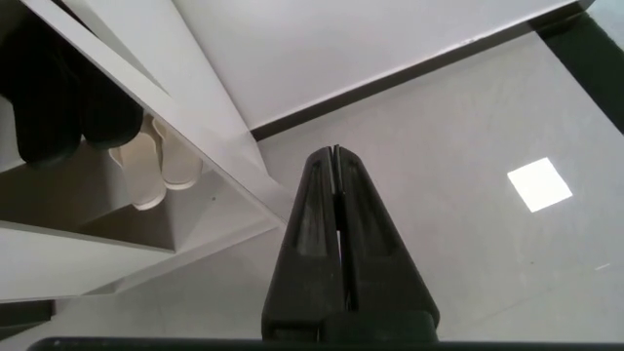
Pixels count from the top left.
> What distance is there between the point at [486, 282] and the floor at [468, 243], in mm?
112 mm
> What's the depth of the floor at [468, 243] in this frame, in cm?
89.8 cm
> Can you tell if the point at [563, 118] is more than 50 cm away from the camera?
yes
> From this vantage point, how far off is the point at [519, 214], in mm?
901 mm
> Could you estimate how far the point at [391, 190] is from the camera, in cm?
94.6 cm
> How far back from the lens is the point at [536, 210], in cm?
89.8 cm
